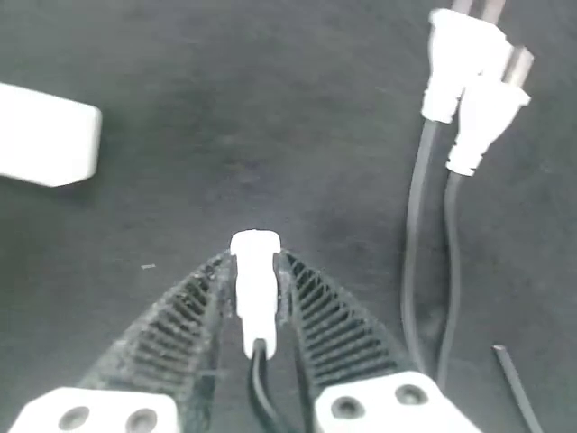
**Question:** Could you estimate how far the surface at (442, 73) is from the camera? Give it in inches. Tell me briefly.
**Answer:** In camera coordinates, the surface at (442, 73) has a depth of 6.7 in.

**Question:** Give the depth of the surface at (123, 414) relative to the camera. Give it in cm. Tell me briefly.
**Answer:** The surface at (123, 414) sits 7.1 cm from the camera.

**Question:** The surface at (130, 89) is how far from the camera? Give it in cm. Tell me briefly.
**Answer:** From where the picture was taken, the surface at (130, 89) is about 16.5 cm away.

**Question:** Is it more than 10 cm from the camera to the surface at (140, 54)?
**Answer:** Yes

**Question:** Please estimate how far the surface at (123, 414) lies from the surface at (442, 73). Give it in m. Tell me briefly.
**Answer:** The distance separating the surface at (123, 414) and the surface at (442, 73) is roughly 0.165 m.

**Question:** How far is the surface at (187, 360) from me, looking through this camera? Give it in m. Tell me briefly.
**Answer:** The camera sees the surface at (187, 360) at a depth of 0.086 m.

